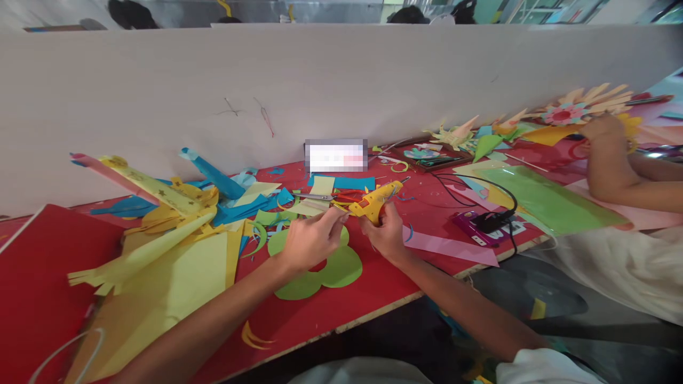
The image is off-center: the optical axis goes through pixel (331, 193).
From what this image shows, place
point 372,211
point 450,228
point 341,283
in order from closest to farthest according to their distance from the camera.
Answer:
1. point 372,211
2. point 341,283
3. point 450,228

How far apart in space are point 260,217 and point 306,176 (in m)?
0.222

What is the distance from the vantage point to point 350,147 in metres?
0.564

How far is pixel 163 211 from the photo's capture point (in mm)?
449

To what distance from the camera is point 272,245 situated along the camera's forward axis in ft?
1.241

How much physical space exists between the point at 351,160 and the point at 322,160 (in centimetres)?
9.7

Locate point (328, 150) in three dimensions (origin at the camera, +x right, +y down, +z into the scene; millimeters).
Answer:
(-9, -187, 552)

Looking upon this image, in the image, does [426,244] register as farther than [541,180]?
No

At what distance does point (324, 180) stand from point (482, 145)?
61.3 centimetres

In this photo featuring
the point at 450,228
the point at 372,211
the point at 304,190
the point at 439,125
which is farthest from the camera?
the point at 439,125

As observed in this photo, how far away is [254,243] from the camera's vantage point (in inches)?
15.25

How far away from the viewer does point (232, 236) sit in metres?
0.403

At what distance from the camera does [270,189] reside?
504 millimetres

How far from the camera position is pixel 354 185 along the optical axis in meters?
0.514

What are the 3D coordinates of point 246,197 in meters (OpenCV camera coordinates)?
(-0.242, 0.015, 0.482)

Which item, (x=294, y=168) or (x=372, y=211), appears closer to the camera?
(x=372, y=211)

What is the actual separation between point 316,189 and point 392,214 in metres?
0.272

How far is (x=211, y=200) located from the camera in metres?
0.477

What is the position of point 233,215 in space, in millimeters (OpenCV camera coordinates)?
(-259, 74, 449)

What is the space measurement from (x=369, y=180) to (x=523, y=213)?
42.0 centimetres

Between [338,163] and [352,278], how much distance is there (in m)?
0.429

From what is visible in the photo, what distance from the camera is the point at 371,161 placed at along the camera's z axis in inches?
24.41

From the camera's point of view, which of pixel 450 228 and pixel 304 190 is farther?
pixel 304 190
